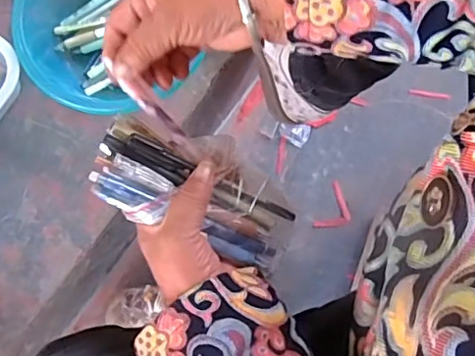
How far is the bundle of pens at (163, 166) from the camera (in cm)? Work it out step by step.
Edges: (98, 148), (291, 227)
True size ≈ 15.6 cm
Apparent size = √((291 - 98)² + (227 - 148)²) = 209 px
Focal length ≈ 560 px
Depth = focal length · true size / apparent size = 560 · 15.6 / 209 = 41.8 cm
